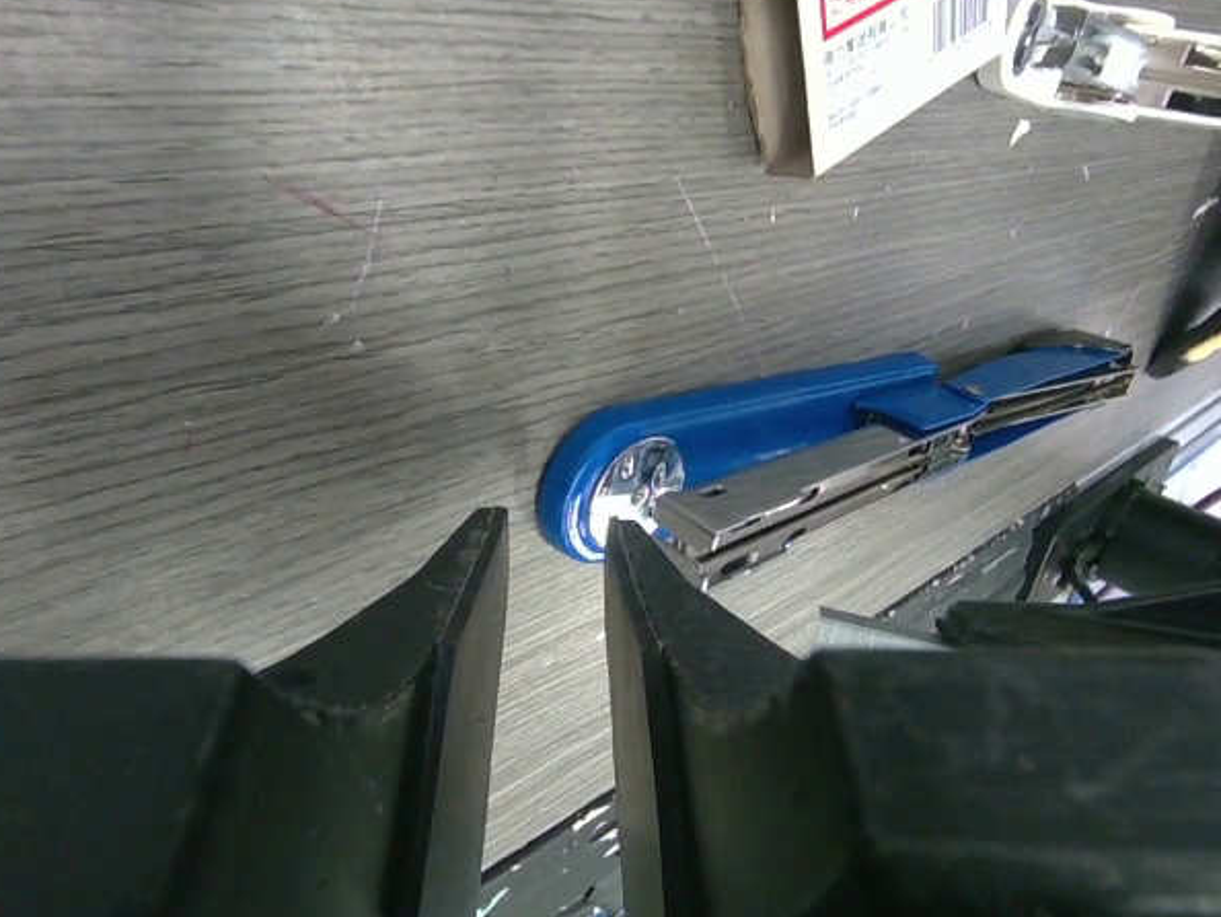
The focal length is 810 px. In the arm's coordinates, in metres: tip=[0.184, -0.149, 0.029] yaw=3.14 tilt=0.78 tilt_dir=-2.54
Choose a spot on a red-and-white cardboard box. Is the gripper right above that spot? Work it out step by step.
Red-and-white cardboard box: at (866, 29)
Spot straight below the gripper: (490, 481)
Gap right in the image ≈ 0.076 m
Gap up in the image ≈ 0.083 m
Image right, in the arm's axes = (cos(yaw), sin(yaw)) = (cos(3.14), sin(3.14)) = (-1.000, 0.002)
Image up, in the arm's axes = (-sin(yaw), cos(yaw)) = (-0.002, -1.000)
Move = gap right * image right + gap up * image up = 0.076 * (-1.000, 0.002) + 0.083 * (-0.002, -1.000) = (-0.076, -0.083) m
New position = tip + move = (0.184, -0.149) + (-0.076, -0.083) = (0.108, -0.232) m
Length of the move = sqrt((-0.076)^2 + (-0.083)^2) = 0.113 m
Lined up (within 0.02 m)? 0.113 >= 0.02, so no
